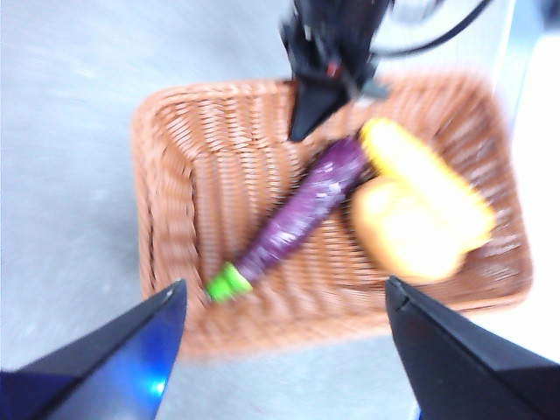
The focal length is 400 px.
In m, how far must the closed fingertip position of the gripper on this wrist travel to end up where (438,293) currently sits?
0.240

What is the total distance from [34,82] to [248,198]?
0.366 metres

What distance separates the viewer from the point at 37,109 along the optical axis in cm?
51.9

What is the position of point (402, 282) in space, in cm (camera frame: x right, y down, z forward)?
(3.0, 1.9, 10.4)

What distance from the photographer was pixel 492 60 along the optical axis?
1.531ft

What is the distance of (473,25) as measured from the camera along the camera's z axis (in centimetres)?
48.1

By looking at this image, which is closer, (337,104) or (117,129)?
(337,104)

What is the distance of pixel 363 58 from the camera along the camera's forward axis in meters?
0.292

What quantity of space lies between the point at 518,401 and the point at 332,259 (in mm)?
312

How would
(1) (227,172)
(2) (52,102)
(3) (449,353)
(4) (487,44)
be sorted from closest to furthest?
(3) (449,353)
(1) (227,172)
(4) (487,44)
(2) (52,102)

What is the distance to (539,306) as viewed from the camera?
0.386 metres

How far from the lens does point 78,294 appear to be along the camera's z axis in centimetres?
45.1

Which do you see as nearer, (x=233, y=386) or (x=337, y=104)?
(x=233, y=386)

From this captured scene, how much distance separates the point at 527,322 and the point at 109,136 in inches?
19.85

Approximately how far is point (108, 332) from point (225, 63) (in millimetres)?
478

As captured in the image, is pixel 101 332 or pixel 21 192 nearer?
pixel 101 332

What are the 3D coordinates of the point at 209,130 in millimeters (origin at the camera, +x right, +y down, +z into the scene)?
(-73, -76, 377)

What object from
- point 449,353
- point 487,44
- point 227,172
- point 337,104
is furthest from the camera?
point 487,44

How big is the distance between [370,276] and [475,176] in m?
0.138

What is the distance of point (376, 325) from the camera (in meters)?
0.292

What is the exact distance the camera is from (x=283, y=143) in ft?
1.317

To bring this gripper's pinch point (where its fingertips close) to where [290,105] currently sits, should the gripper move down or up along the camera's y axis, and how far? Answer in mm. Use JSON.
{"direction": "up", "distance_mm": 120}

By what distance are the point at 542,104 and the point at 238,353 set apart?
0.494 meters

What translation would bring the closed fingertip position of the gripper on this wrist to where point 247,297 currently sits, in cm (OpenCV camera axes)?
(-3.4, 4.8, 20.9)

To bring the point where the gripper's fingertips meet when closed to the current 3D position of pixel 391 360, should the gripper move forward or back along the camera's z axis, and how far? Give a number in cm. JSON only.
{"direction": "back", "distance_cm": 5.2}

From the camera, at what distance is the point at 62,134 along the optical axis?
50.5 cm

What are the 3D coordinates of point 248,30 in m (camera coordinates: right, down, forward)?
(-0.048, -0.232, 0.512)
